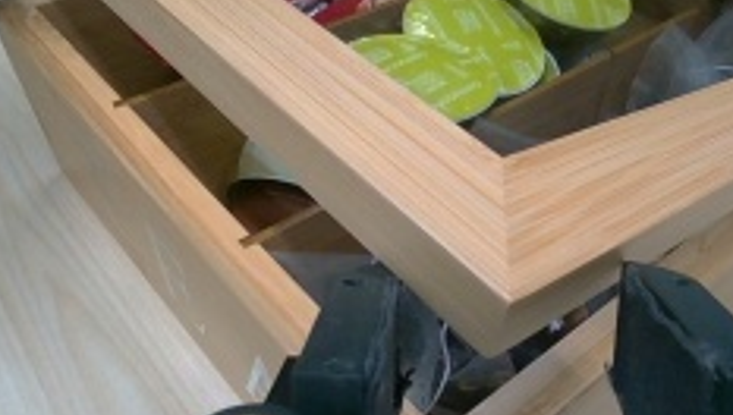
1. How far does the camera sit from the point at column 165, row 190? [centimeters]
18.3
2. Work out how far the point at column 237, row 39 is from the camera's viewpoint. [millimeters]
145
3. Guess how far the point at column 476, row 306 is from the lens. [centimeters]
8.7
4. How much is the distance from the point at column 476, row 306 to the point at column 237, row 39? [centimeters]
8.4
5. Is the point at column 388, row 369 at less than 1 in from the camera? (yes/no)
No
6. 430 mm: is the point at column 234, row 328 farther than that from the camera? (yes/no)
No
